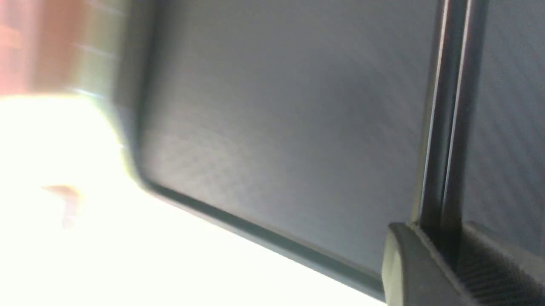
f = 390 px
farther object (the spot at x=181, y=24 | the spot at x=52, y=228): the spot at x=52, y=228
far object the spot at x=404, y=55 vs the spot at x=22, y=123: the spot at x=22, y=123
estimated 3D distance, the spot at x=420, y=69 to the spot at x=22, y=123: 42.4 centimeters
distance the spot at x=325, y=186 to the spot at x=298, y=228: 4.3 centimeters
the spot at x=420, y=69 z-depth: 29.5 centimeters
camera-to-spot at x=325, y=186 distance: 32.0 centimeters
